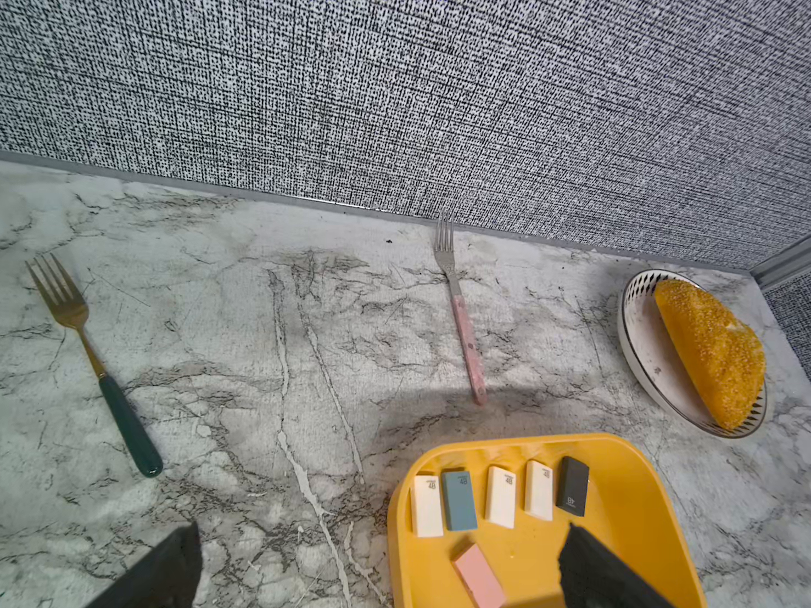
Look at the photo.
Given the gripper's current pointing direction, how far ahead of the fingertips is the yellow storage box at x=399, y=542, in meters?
0.096

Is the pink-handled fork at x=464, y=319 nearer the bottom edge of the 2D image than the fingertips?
no

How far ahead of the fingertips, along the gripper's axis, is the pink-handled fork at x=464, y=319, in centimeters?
30.0

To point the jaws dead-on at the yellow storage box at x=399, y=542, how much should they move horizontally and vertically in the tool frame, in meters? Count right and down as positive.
+0.018, +0.135

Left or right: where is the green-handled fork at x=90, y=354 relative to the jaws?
left

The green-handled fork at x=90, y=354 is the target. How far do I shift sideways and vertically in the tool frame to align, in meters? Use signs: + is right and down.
-0.223, +0.055

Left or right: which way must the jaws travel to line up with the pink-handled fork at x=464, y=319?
right

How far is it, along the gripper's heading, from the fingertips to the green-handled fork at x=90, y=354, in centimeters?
19.1

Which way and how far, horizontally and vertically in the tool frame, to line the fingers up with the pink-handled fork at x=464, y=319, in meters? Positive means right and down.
+0.100, +0.077

